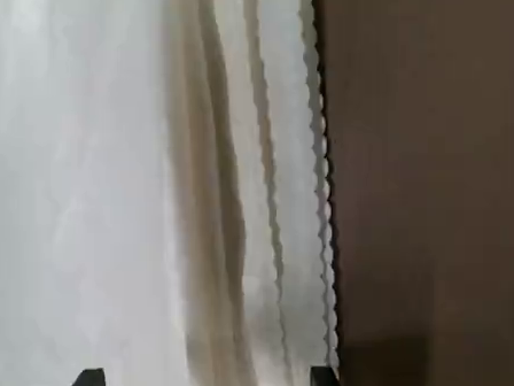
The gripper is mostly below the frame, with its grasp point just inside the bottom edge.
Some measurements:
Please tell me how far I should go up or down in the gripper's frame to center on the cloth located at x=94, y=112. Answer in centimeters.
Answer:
Up by 9.8 cm
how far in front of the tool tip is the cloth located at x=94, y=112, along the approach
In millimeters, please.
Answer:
About 53 mm
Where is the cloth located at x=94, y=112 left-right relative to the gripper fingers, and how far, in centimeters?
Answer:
Left by 5.4 cm
